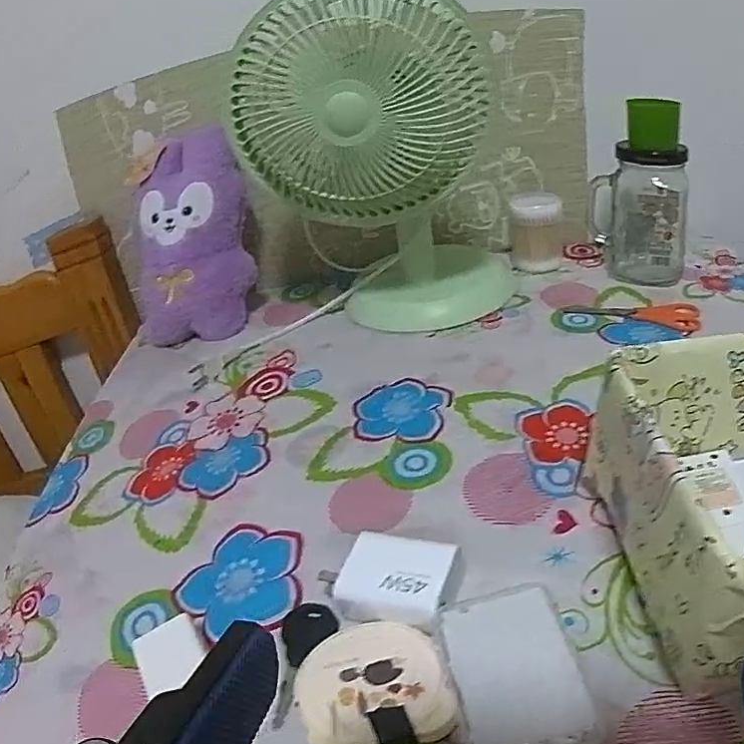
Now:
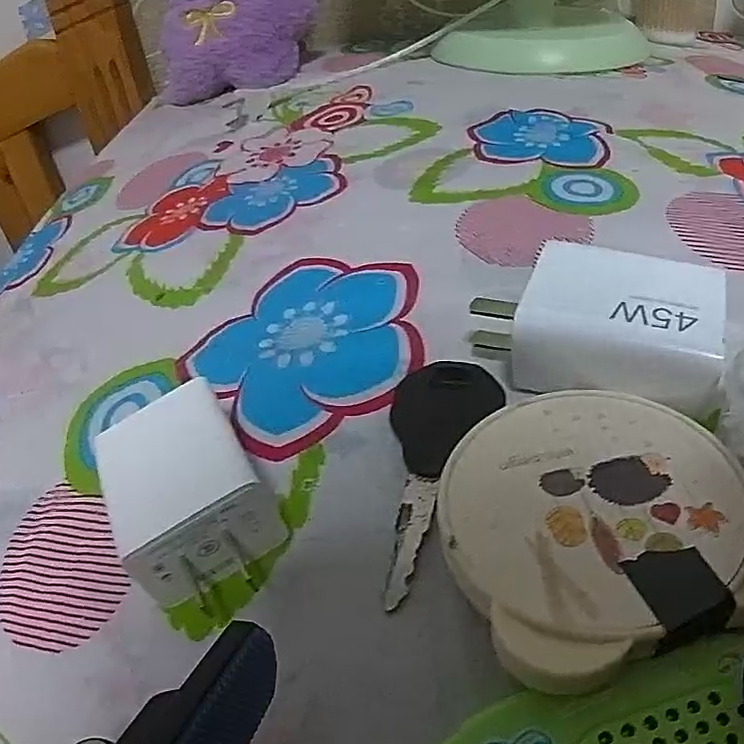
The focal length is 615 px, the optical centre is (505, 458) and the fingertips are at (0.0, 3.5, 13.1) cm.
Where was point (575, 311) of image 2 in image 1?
[363, 583]
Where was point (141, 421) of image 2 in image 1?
[156, 635]
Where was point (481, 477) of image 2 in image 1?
[313, 672]
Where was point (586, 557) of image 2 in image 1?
[352, 710]
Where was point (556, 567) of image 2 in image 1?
[337, 715]
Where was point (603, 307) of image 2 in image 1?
[377, 580]
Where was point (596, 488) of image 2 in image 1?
[365, 677]
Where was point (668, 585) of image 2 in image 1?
[385, 724]
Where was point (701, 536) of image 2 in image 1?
[408, 699]
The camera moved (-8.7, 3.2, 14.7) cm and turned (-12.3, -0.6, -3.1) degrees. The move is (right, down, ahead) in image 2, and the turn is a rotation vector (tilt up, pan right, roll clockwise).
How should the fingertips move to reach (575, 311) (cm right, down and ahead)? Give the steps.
Same point in image 1: (363, 583)
Lens distortion: small
Corrected for the turn = (363, 583) rotated by (12.3, 0.6, 3.1) degrees = (369, 442)
Parallax in x = 369 - 575 = -206 px
Pixels from centre = 369 - 505 = -136 px
Depth = (focal length * move right - pixels from centre * move ahead) / parallax = (615 * (-8.7) - (-136) * 14.7) / (-206) = (-5350.5 - (-1999.2)) / (-206) = -3351.3 / (-206) = 16.3 cm
Right of the camera = (x - centre x) * depth / focal length = (575 - 505) * 16.3 / 615 = 1.9 cm
Down from the camera = (y - centre y) * depth / focal length = (311 - 458) * 16.3 / 615 = -3.9 cm
From the fingertips = (right, down, depth) - fingertips = (1.9, -3.9, 16.3) - (0.0, 3.5, 13.1) = (1.9, -7.4, 3.2) cm
Between the fingers? no
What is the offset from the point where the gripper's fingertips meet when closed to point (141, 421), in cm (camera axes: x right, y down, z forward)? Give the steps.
Same point in image 1: (156, 635)
Lens distortion: too large to triangulate
Depth by eye ≈ 14.1 cm
Right of the camera ≈ -9.6 cm
Down from the camera ≈ -1.0 cm
From the fingertips = (right, down, depth) - fingertips = (-9.6, -1.0, 14.1) - (0.0, 3.5, 13.1) = (-9.6, -4.5, 1.0) cm
Between the fingers? no
